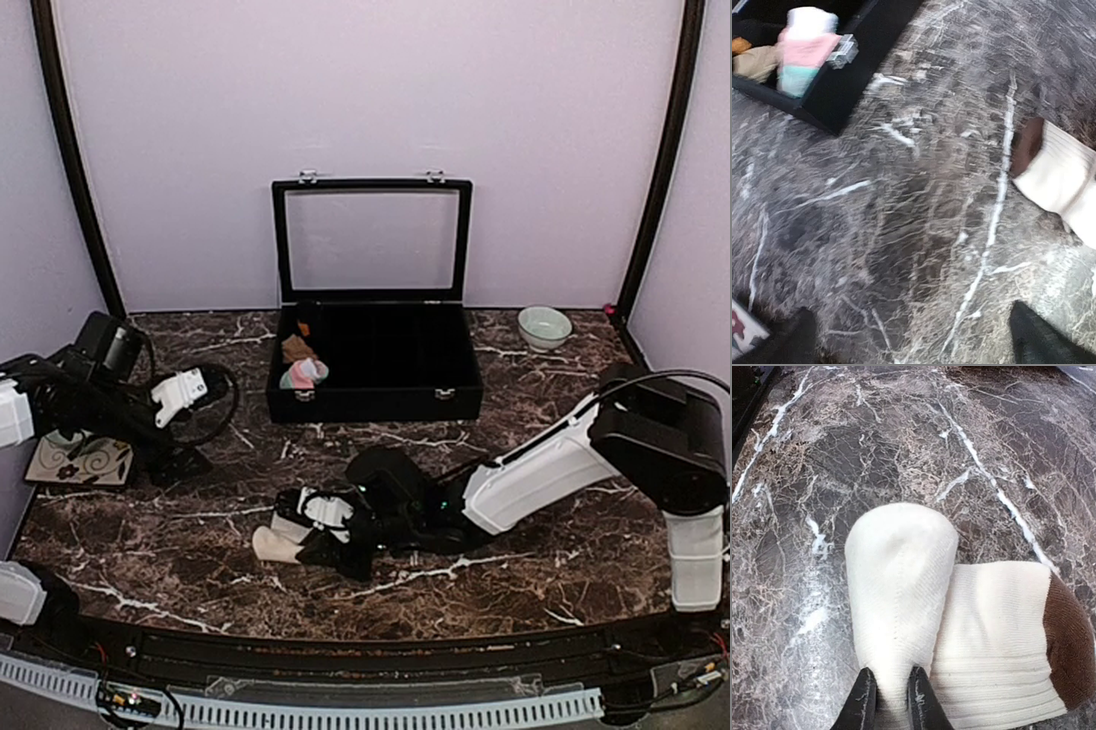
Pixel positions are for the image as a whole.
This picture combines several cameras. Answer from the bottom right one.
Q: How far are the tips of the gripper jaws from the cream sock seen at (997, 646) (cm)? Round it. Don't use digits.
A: five centimetres
